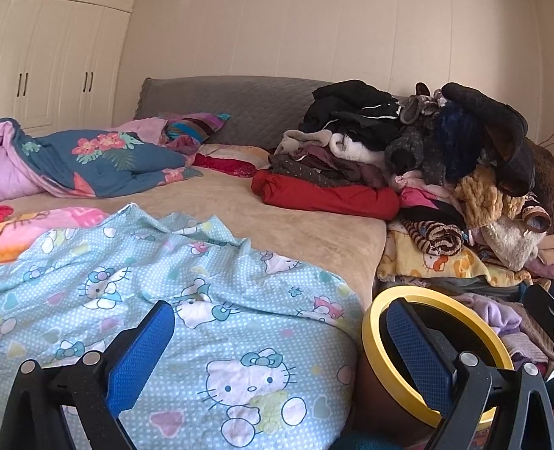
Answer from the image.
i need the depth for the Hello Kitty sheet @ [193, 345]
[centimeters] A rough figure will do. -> ~27 centimeters
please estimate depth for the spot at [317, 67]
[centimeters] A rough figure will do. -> ~156 centimeters
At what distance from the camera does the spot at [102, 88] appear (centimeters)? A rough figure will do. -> ~213 centimeters
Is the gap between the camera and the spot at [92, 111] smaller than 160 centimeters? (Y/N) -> N
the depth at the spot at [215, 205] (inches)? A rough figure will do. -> ~32 inches
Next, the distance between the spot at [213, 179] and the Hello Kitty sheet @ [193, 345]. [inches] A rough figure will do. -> ~38 inches
